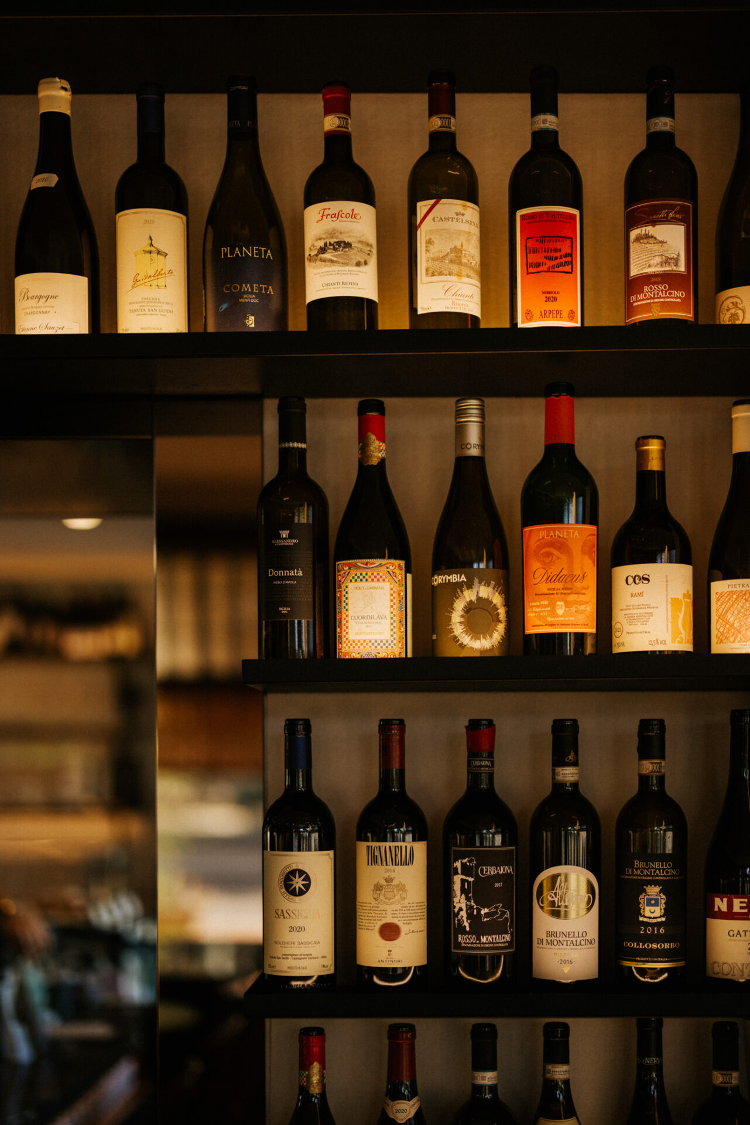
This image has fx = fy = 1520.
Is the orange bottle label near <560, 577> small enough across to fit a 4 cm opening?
no
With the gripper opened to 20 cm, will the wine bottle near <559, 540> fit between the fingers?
yes
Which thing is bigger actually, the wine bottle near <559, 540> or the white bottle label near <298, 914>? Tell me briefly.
The wine bottle is larger.
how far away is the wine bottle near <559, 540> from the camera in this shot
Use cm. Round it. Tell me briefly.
Approximately 174 cm.
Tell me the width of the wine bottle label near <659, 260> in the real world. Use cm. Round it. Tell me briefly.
My estimate is 8 cm.
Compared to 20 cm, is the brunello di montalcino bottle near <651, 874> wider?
no
